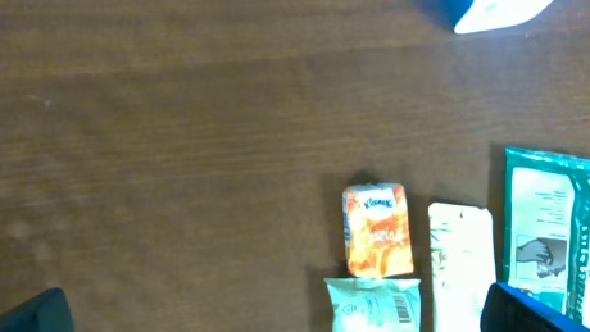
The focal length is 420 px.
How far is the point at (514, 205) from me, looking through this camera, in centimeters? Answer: 39.0 cm.
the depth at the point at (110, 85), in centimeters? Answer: 35.6 cm.
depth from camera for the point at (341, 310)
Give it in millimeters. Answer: 342 mm.
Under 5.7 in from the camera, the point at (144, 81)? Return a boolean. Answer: False
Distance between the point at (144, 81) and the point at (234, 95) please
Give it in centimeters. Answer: 7.9 cm.
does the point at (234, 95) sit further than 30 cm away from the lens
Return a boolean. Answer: True
